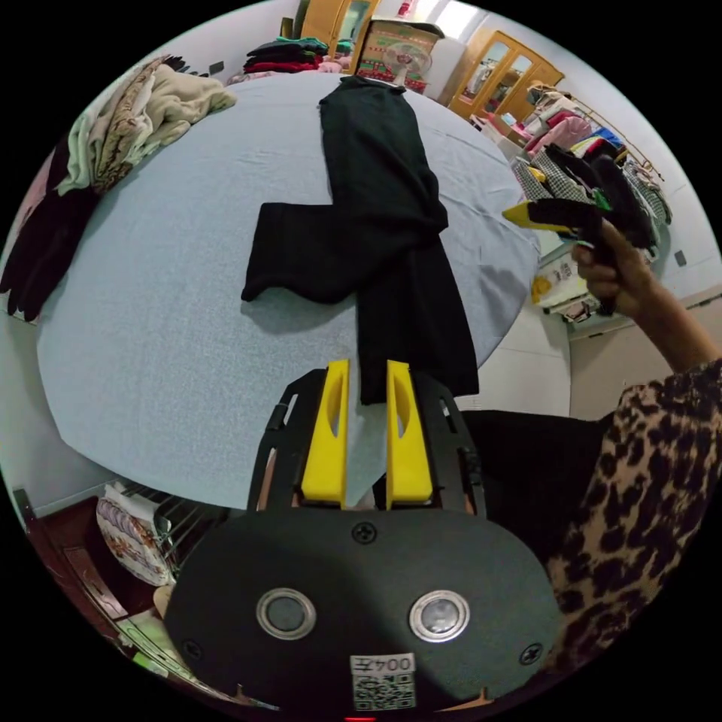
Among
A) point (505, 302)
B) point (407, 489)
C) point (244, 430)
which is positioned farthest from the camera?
point (505, 302)

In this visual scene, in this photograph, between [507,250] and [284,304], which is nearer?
[284,304]

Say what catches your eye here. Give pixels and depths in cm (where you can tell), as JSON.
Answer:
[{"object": "clothes rack", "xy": [593, 150]}, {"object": "wire rack", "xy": [186, 524]}, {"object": "light blue bed", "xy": [150, 317]}, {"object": "leopard-print sleeve", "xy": [647, 467]}, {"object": "black pants", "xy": [375, 211], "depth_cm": 26.6}]

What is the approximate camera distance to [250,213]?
23.7cm

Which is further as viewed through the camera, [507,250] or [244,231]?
[507,250]

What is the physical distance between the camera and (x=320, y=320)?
245 millimetres

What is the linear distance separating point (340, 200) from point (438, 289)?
201 millimetres

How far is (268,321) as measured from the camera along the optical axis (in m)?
0.233

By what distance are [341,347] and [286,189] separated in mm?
276

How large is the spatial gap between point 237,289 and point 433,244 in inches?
11.05

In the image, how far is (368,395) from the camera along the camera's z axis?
0.788 ft

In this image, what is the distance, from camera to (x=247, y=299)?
8.83 inches

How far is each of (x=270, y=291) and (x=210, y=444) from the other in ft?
0.663

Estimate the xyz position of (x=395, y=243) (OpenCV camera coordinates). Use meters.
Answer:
(0.044, -0.173, 0.264)

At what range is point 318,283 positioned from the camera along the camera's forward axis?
0.781 ft

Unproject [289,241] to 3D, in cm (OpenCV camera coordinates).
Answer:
(-9.9, -16.7, 24.0)

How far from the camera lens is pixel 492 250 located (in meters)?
0.302

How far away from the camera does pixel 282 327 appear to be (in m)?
0.236
